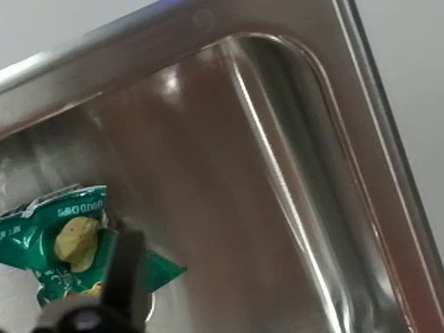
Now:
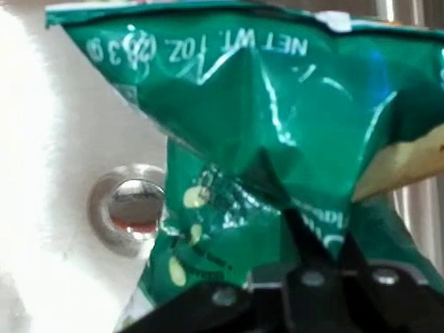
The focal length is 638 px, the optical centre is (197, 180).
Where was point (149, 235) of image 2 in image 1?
hidden
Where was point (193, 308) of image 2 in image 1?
on the gripper
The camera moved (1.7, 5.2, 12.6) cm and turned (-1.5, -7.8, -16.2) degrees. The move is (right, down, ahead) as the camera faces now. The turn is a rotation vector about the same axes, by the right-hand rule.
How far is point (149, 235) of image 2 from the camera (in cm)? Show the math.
Match in image 1: hidden, so can't triangulate
Depth by eye ≈ 41.8 cm
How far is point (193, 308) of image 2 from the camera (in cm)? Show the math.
Match in image 1: it moves with the camera, so can't triangulate
Depth by eye ≈ 11.5 cm
